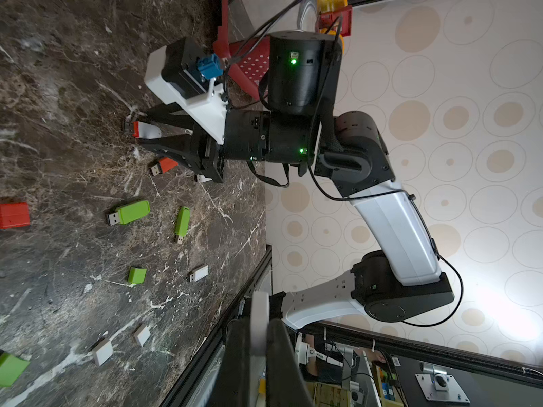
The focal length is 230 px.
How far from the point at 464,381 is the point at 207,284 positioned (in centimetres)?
93.5

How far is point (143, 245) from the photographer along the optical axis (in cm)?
28.6

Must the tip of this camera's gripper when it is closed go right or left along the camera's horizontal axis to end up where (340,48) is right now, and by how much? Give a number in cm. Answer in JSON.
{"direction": "right", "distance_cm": 6.5}

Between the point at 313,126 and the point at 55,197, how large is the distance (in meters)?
0.25

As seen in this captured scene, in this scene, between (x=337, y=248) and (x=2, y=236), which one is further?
(x=337, y=248)

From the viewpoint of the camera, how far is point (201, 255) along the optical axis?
0.42 m

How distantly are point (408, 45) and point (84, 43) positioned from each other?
2.527 feet

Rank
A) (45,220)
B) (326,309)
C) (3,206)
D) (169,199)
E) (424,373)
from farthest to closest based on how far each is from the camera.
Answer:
(424,373), (326,309), (169,199), (45,220), (3,206)

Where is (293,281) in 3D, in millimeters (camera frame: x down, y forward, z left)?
(289, 908, -83)

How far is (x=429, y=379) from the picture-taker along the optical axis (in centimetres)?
82.0

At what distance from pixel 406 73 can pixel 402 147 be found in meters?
0.19

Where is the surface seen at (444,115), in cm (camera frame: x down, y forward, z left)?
(-23.1, 67.5, -48.4)

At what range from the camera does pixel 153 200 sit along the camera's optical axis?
0.30 meters

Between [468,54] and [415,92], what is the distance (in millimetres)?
134

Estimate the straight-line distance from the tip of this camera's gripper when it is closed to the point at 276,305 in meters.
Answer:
0.48

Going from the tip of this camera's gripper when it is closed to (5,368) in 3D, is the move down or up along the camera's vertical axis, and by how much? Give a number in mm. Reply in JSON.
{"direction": "down", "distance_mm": 64}

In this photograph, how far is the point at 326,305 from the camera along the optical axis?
1.488 feet

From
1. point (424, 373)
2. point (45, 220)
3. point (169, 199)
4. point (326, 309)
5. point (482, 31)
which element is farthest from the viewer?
point (424, 373)

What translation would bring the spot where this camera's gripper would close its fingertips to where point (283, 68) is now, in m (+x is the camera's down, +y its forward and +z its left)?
(-0.165, 0.114, -0.016)

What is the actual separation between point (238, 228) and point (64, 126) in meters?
0.42

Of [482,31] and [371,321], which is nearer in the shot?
[482,31]

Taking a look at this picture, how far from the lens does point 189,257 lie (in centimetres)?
38.1

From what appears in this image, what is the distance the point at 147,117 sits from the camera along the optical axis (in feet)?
0.93

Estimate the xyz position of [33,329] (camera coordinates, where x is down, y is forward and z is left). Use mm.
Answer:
(99, 177, 199)

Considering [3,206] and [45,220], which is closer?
[3,206]

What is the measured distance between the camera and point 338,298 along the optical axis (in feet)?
1.44

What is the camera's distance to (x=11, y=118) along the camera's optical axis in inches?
6.27
